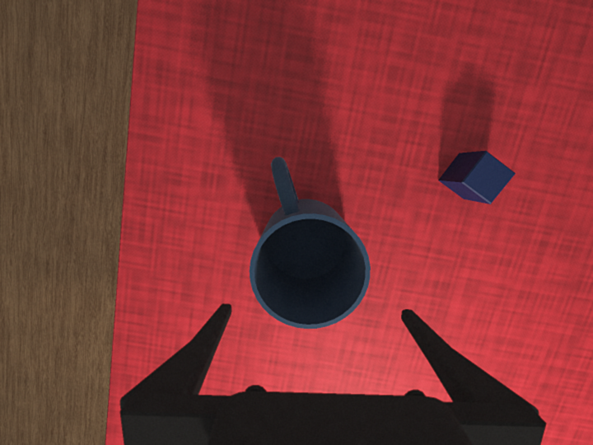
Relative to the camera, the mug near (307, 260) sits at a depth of twenty-five centimetres.
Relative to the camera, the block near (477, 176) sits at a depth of twenty-one centimetres.
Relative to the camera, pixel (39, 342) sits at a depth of one hundred seventeen centimetres.
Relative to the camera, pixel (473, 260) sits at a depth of twenty-six centimetres.
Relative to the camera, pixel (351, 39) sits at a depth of twenty-three centimetres.
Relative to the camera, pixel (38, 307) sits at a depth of one hundred fourteen centimetres.
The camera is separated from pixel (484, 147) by twenty-four centimetres.
